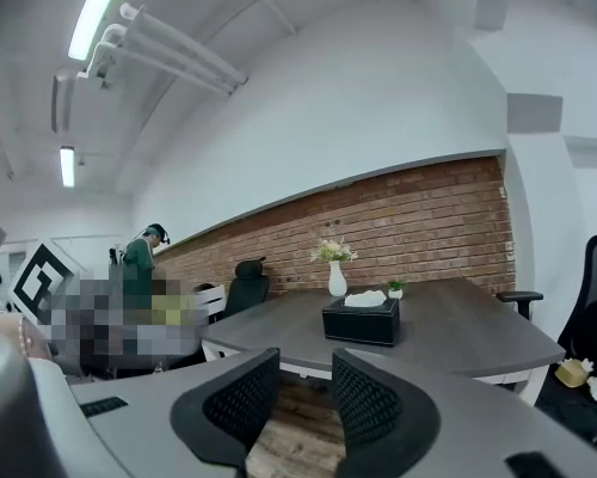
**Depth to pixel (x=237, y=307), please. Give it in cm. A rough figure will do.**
About 126 cm.

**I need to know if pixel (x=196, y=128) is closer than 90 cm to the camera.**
No.

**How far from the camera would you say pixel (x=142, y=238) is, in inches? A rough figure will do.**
About 56 in.

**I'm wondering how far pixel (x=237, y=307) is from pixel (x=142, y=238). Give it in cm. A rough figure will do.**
About 116 cm.

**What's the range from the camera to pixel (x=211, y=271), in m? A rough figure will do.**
About 1.90 m.

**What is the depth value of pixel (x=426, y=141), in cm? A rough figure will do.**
About 81 cm.

